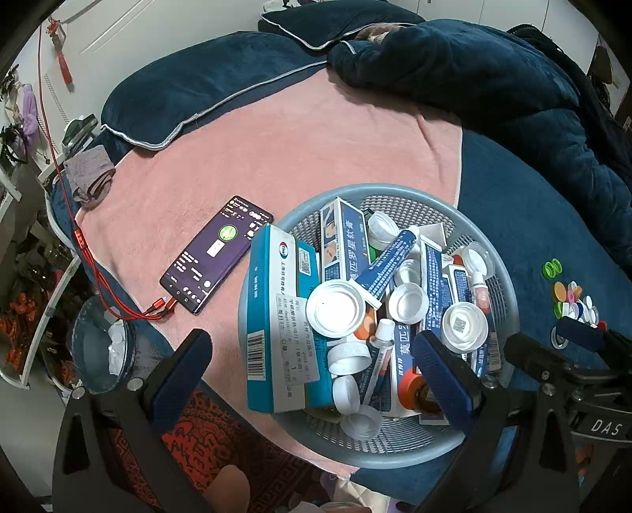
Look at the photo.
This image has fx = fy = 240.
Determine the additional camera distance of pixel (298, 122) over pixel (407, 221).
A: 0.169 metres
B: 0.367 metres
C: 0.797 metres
A
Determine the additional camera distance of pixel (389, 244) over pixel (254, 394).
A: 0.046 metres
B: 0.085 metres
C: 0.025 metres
B
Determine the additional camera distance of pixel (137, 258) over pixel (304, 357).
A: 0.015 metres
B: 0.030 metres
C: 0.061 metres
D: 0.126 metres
D
